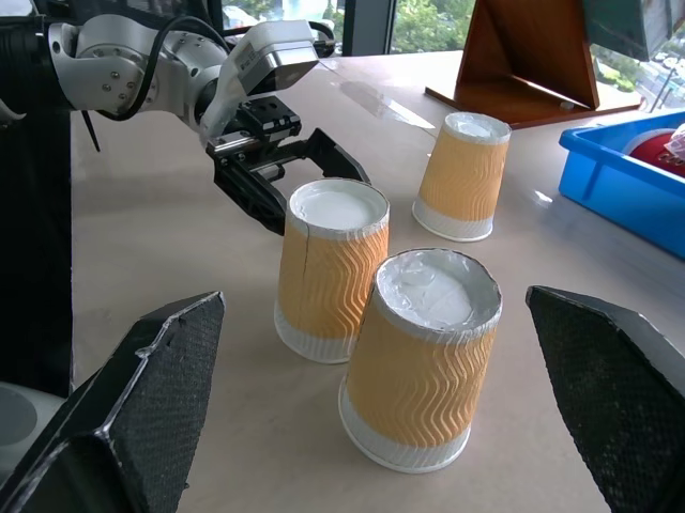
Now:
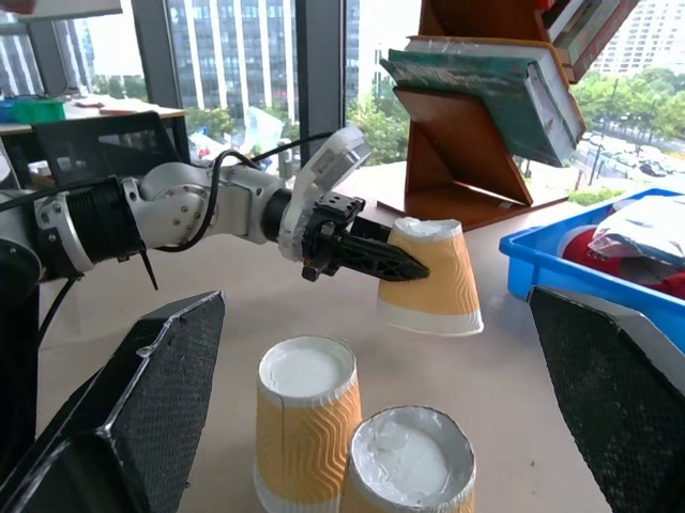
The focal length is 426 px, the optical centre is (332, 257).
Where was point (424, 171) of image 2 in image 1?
[480, 60]
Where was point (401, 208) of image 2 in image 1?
[452, 98]
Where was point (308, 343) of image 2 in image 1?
[341, 186]
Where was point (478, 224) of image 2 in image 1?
[534, 123]
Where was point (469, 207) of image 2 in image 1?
[526, 104]
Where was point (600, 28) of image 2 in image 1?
out of view
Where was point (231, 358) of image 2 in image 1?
hidden
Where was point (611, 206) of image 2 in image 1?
out of view
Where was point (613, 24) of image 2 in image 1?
out of view
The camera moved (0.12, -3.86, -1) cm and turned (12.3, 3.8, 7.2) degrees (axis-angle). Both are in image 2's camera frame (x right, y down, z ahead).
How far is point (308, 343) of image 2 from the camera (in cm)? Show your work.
In image 1: (341, 186)
Lens distortion: small
Corrected for the turn = (341, 186) rotated by (-12.3, -3.8, -7.2) degrees = (310, 279)
Parallax in y = 279 - 343 = -64 px
Pixels from centre = 279 - 257 = 22 px
Depth = (focal length × move down - pixels from centre × move ahead) / parallax = (426 × (-3.86) - 22 × (-1)) / (-64) = (-1644.36 - (-22)) / (-64) = -1622.36 / (-64) = 25.3 cm
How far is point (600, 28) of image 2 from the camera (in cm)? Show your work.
In image 1: out of view, so can't triangulate
Depth by eye ≈ 51.4 cm
